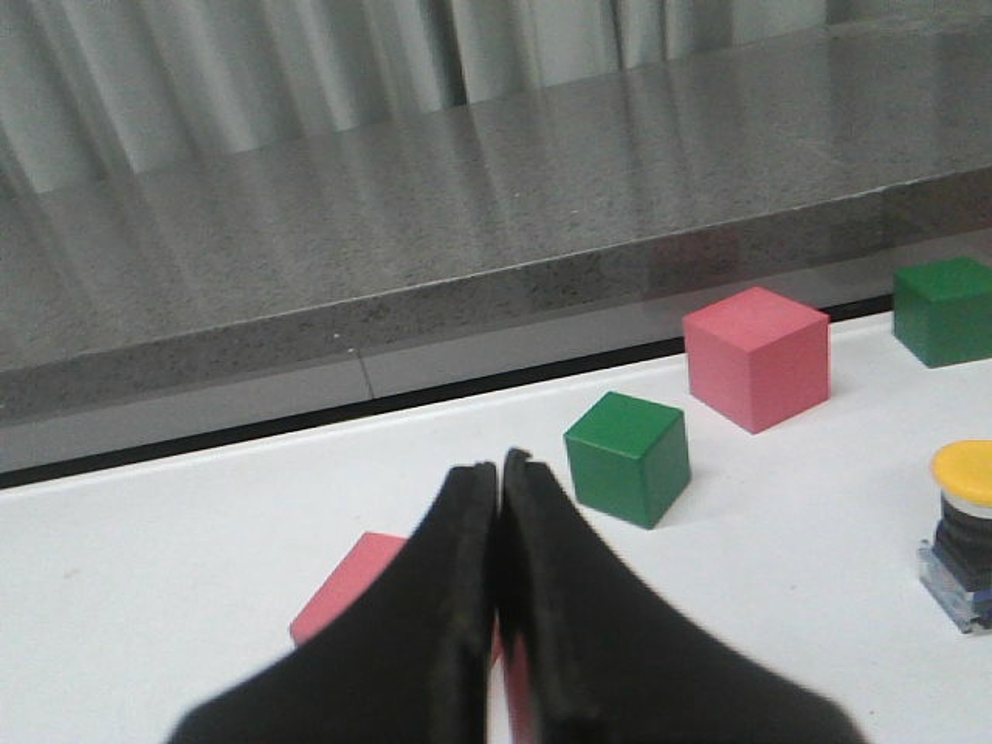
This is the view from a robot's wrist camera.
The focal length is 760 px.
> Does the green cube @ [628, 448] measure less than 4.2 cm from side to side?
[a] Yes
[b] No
b
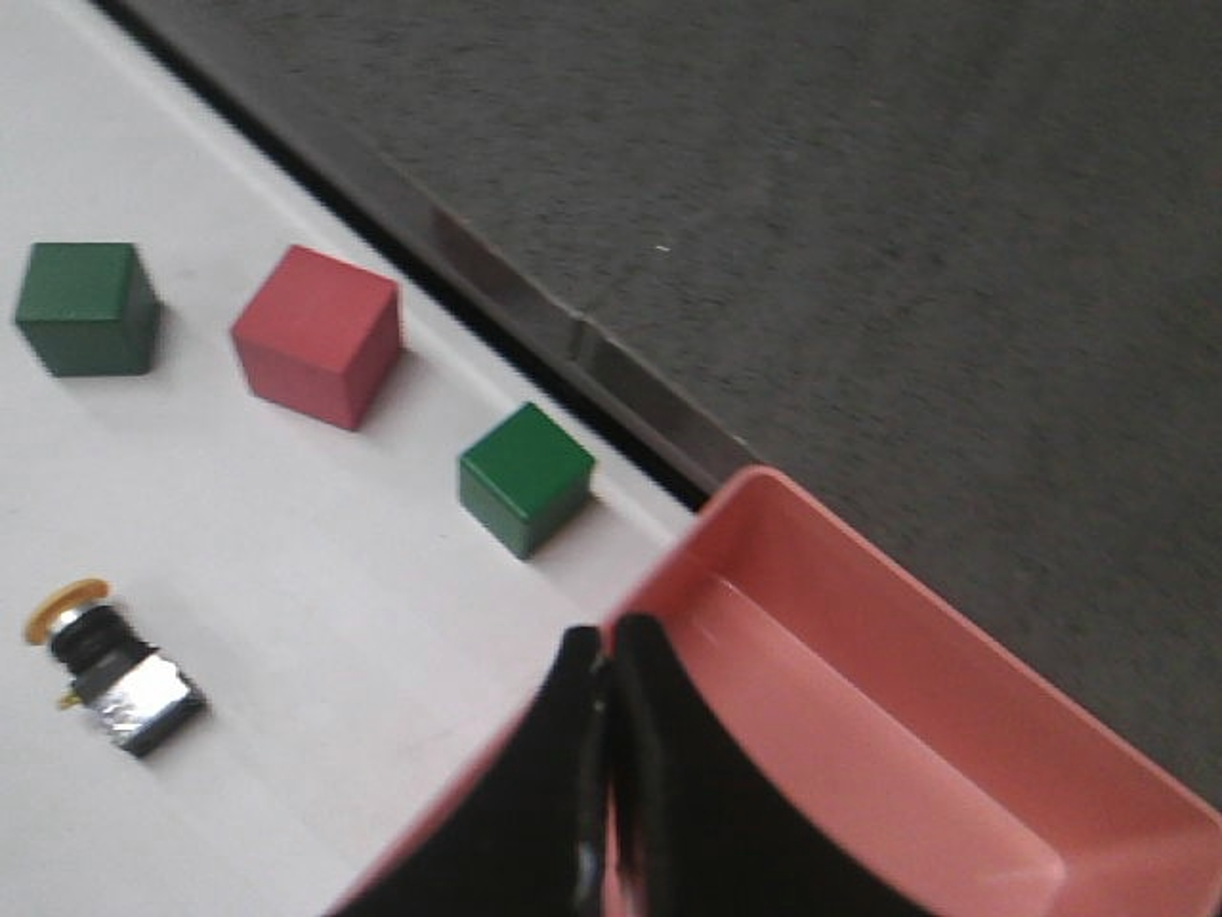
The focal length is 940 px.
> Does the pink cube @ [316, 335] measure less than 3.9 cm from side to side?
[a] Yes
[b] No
b
